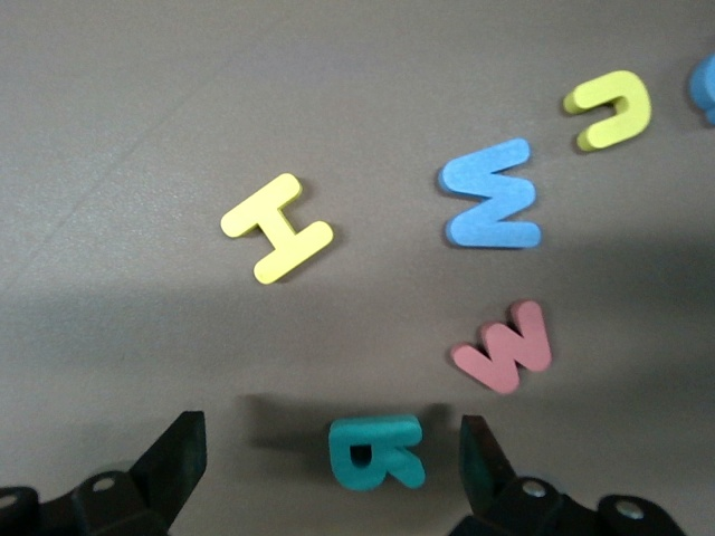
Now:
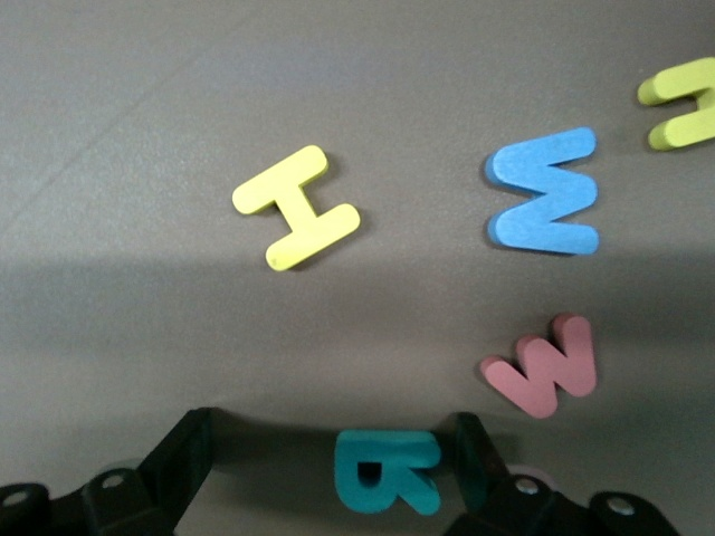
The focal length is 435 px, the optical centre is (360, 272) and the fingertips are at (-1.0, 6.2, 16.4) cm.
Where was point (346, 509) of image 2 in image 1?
[342, 487]
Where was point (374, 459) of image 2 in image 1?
[364, 442]
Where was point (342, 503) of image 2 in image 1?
[338, 481]
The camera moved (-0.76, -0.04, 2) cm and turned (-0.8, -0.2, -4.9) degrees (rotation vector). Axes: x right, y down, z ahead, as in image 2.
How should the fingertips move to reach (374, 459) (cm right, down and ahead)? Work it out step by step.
In image 1: (364, 442)
Lens distortion: small
Corrected for the turn = (364, 442) rotated by (0.8, 0.2, 4.9) degrees = (351, 435)
Parallax in y = 435 - 459 = -24 px
Pixels from centre = 435 - 272 = 163 px
Depth = (focal length · move down - pixels from centre · move ahead) / parallax = (435 · (-0.04) - 163 · 2) / (-24) = (-17.4 - 326) / (-24) = -343.4 / (-24) = 14.3 cm
Right of the camera = (x - centre x) · depth / focal length = (374 - 360) · 14.3 / 435 = 0.5 cm
Down from the camera = (y - centre y) · depth / focal length = (459 - 272) · 14.3 / 435 = 6.1 cm
Offset = (right, down, depth) - fingertips = (0.5, 6.1, 14.3) - (-1.0, 6.2, 16.4) = (1.5, -0.1, -2.1) cm
Between the fingers? yes
